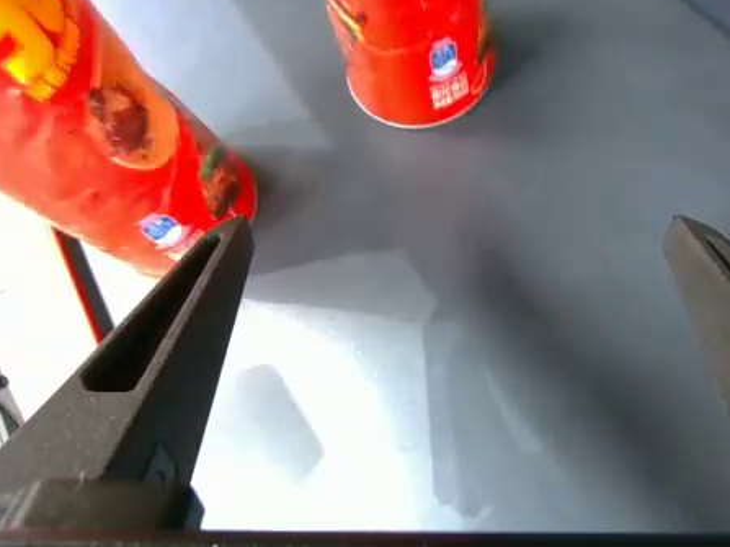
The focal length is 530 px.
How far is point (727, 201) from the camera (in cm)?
21.2
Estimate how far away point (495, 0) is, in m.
0.262
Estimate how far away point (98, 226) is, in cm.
17.2
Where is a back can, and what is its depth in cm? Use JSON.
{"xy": [409, 41], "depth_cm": 19.2}
